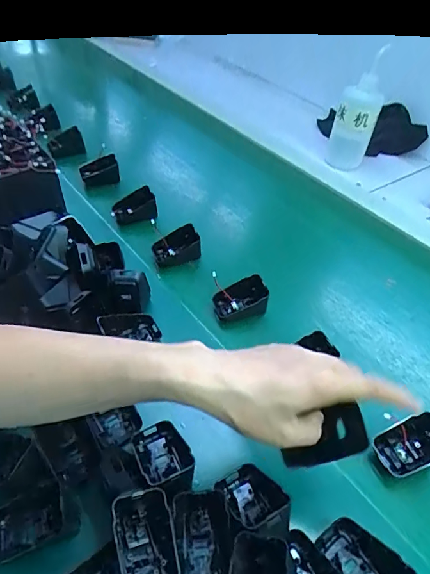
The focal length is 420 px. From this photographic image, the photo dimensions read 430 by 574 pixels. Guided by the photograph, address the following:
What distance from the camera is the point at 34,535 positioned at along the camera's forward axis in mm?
346

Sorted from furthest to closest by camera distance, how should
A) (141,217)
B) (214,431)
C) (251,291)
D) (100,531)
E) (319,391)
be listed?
1. (141,217)
2. (251,291)
3. (214,431)
4. (100,531)
5. (319,391)

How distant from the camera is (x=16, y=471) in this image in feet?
1.188

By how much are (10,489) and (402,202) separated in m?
0.780

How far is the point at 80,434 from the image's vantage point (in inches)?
15.75

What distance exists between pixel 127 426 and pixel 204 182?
51.1 centimetres

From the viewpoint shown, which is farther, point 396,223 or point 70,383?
point 396,223

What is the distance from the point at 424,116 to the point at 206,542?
945 mm

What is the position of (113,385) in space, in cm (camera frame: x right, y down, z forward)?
(-7.2, 7.0, 29.6)

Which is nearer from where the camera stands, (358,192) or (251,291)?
(251,291)

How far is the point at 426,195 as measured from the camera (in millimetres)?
836

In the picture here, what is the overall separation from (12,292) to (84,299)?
0.264 feet

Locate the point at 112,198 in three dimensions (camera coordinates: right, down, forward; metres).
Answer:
(-0.201, -0.174, 0.817)

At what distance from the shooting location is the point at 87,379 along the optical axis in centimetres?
29.8

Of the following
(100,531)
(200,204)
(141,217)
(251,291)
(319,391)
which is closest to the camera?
(319,391)

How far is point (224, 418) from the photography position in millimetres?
292

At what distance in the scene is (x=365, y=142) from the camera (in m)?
0.848

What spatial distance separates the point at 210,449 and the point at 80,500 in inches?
5.28

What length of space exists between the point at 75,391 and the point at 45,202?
1.630 ft

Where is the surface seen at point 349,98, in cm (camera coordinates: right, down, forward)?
(26.6, -37.2, 82.7)

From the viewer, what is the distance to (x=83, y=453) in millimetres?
395

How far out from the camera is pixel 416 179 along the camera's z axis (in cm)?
89.2

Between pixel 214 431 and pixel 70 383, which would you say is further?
pixel 214 431
